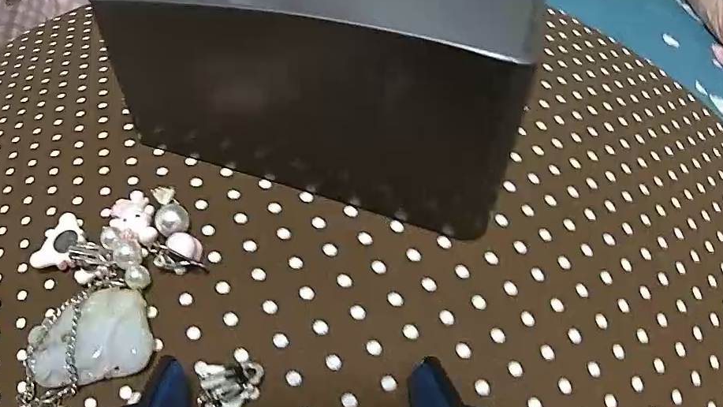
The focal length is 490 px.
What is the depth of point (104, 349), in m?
0.128
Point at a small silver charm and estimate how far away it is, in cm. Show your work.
Location: (229, 386)
Opposite edges: (199, 388), (261, 382)
Apparent span = sqrt((261 - 199)^2 + (388 - 382)^2) = 62 px
Real span: about 1.7 cm
Distance from the camera = focal length * real span / apparent span = 490 * 1.7 / 62 = 13.4 cm
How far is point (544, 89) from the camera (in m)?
0.197
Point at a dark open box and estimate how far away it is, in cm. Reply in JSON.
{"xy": [330, 71], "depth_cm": 12.4}
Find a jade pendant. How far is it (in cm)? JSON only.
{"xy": [102, 343], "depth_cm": 12.9}
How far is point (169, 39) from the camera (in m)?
0.138
